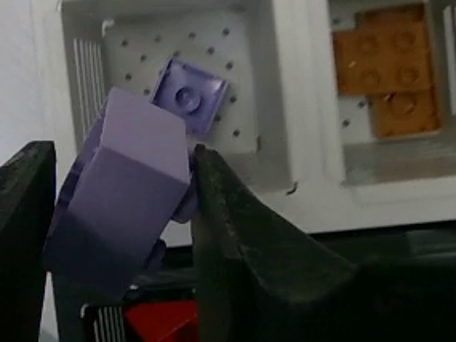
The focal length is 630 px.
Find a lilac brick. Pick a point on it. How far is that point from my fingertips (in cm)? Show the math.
Where the fingertips would meet: at (121, 159), depth ≈ 14.9 cm
Lilac brick: at (127, 182), depth ≈ 12.4 cm
Forward = object depth - fingertip depth = 12.4 - 14.9 = -2.5 cm
Right of the fingertips ≈ 0.2 cm
Down from the fingertips ≈ 0.2 cm
Total distance = √(forward² + right² + down²) = √((-2.5)² + 0.2² + 0.2²) = 2.5 cm
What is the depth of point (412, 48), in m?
0.28
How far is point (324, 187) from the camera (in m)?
0.22
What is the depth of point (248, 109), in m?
0.32
